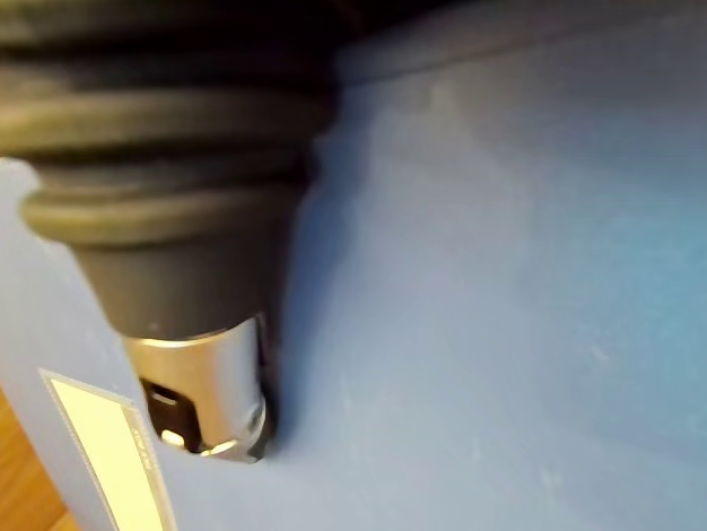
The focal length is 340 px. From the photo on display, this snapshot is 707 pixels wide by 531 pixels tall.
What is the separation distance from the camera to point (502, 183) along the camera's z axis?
0.067 meters

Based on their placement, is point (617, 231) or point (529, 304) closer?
point (617, 231)

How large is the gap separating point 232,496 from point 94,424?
9.0 centimetres

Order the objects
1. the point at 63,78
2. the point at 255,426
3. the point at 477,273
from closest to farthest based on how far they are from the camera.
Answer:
the point at 63,78 → the point at 477,273 → the point at 255,426

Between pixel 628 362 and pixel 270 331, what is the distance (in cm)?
9.7

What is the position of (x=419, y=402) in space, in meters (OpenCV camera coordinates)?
(0.019, 0.040, 0.098)

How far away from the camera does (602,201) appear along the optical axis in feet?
0.206

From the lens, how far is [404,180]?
0.073 m

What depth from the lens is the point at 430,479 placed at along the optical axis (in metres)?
0.102

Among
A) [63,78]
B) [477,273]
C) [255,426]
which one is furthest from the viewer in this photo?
[255,426]

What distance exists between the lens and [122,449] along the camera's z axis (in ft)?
0.564

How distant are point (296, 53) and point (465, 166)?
38 mm

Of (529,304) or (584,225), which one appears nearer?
(584,225)

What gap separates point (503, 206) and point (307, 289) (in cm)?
5.2

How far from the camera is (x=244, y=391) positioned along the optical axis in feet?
0.308

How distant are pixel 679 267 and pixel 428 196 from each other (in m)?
0.047

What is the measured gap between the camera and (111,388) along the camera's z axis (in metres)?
0.152

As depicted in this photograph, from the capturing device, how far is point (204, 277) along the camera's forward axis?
0.074 m

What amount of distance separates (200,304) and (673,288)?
9.6cm

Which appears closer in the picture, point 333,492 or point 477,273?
point 477,273

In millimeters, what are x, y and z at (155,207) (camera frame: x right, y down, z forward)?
(-37, -11, 63)

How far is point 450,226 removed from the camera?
0.238 ft

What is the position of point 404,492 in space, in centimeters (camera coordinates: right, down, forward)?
(1.6, 7.2, 10.7)
